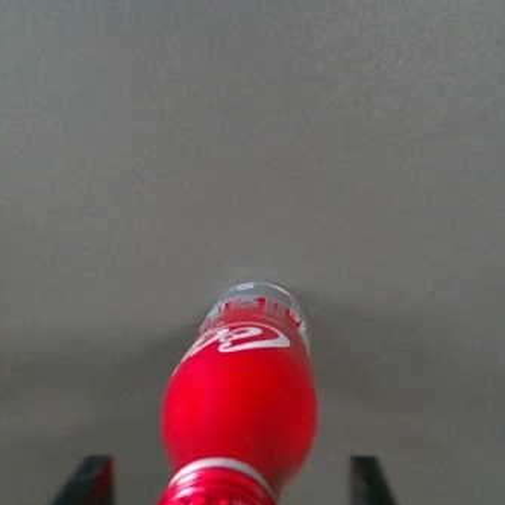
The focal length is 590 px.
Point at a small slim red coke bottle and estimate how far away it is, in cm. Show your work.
Pixel: (241, 404)
Endpoints: (163, 428), (296, 470)
Span in pixels = √((296 − 163)² + (470 − 428)²) = 139 px
Actual span ≈ 4.0 cm
Distance = focal length × actual span / span in pixels = 590 × 4.0 / 139 = 17.0 cm
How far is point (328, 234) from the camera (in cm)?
29.1
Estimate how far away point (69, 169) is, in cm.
28.6
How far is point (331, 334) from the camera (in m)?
0.299
